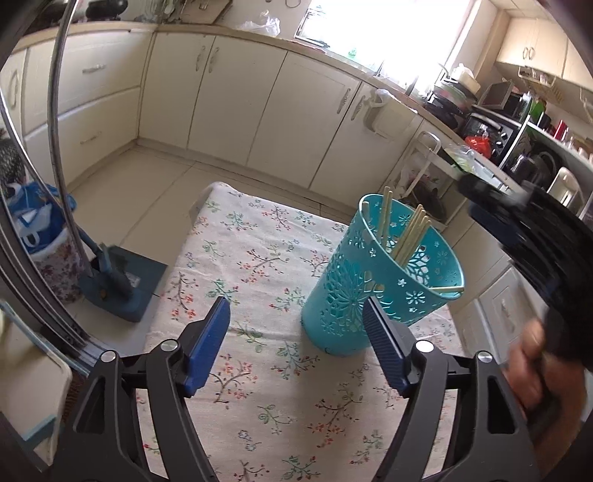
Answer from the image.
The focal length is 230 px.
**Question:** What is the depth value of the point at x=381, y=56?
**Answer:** Roughly 110.3 cm.

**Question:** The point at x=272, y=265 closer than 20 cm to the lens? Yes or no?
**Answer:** no

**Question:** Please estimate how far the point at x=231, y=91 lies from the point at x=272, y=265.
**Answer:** Roughly 102.0 cm.

